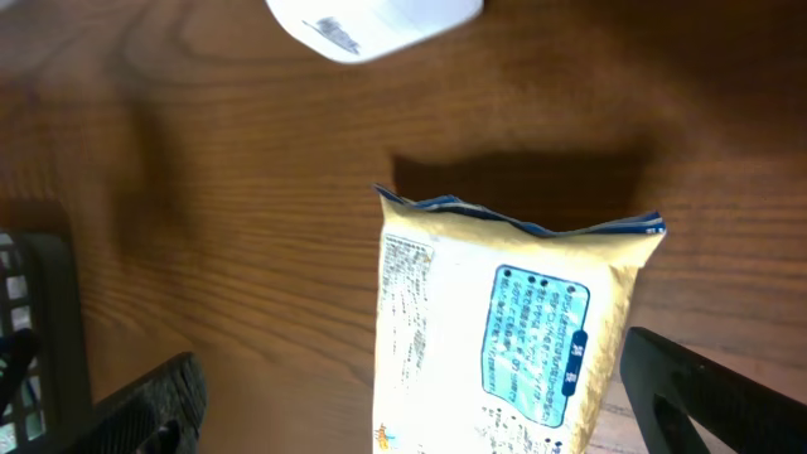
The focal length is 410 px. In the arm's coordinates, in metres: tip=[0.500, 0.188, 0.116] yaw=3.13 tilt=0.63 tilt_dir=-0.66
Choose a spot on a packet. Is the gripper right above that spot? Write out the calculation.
Packet: pixel (506, 290)
Going straight down, the gripper lands at: (491, 307)
Error right in the picture: about 0.005 m
Error up in the picture: about 0.007 m
Picture right, in the arm's axes = (cos(yaw), sin(yaw)) = (cos(3.13), sin(3.13)) = (-1.000, 0.012)
Picture up, in the arm's axes = (-sin(yaw), cos(yaw)) = (-0.012, -1.000)
Move = error right * picture right + error up * picture up = 0.005 * (-1.000, 0.012) + 0.007 * (-0.012, -1.000) = (-0.005, -0.007) m
Target = tip + move = (0.500, 0.188) + (-0.005, -0.007) = (0.495, 0.181) m
Distance to move = sqrt((-0.005)^2 + (-0.007)^2) = 0.009 m
Lined up (within 0.02 m)? 0.009 < 0.02, so yes
